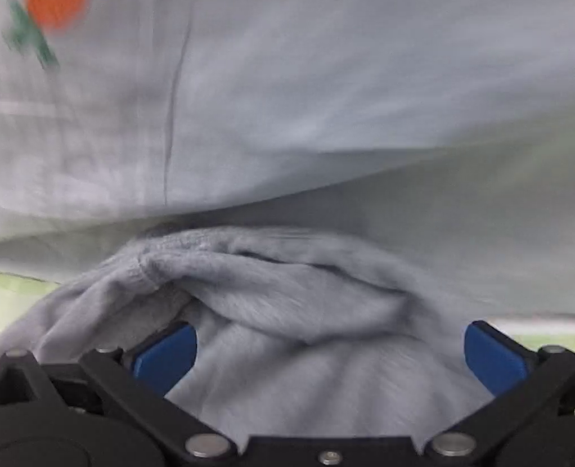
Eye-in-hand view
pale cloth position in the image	<381, 27>
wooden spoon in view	no
